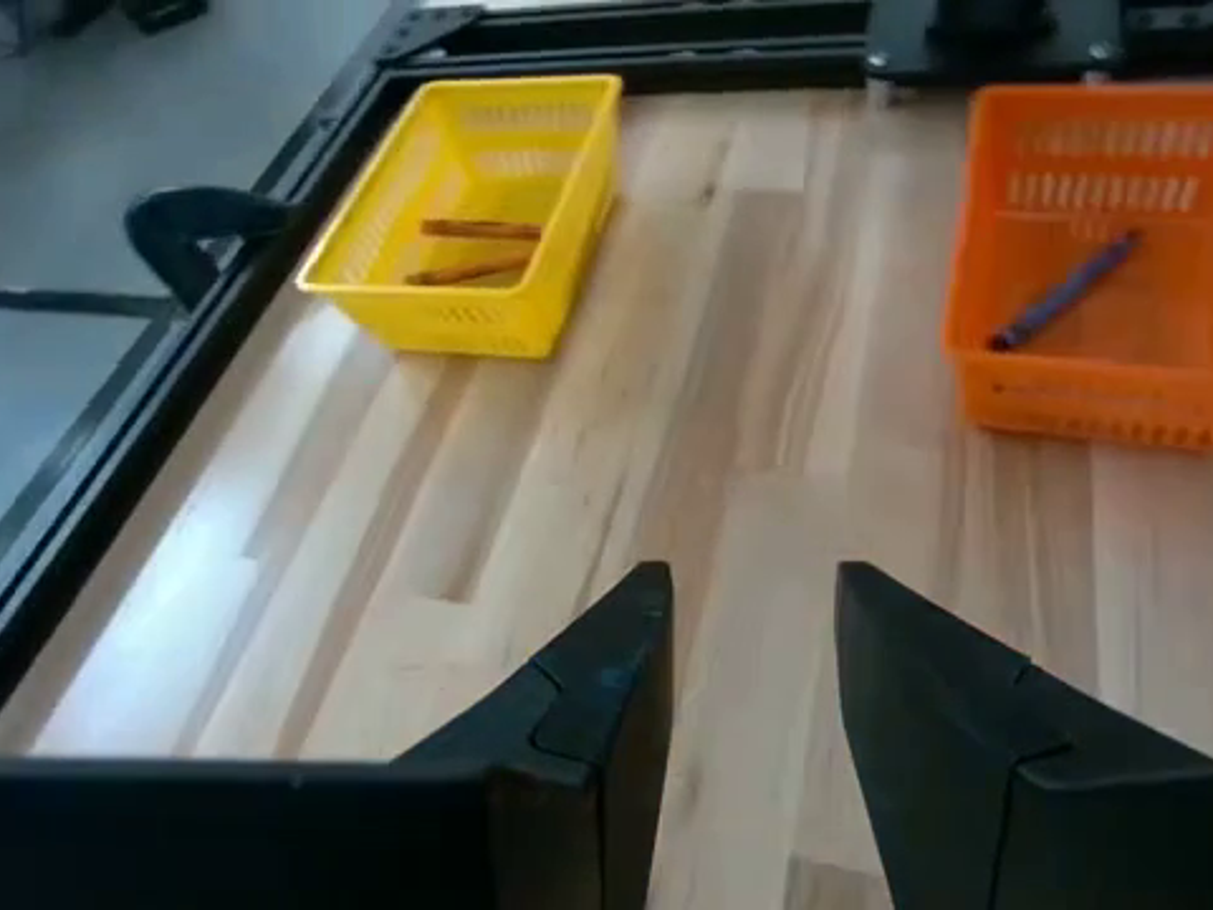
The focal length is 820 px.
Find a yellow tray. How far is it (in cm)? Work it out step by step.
Position in the image: (494, 152)
Endpoints: (369, 162), (591, 245)
Apparent span = sqrt((591 - 369)^2 + (245 - 162)^2) = 237 px
Physical span: about 11.8 cm
Depth = focal length * physical span / apparent span = 820 * 11.8 / 237 = 40.8 cm
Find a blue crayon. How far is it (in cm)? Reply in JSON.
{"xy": [1090, 274], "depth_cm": 34.0}
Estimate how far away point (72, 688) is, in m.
0.327
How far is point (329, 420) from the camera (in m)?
0.385
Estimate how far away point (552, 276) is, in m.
0.358
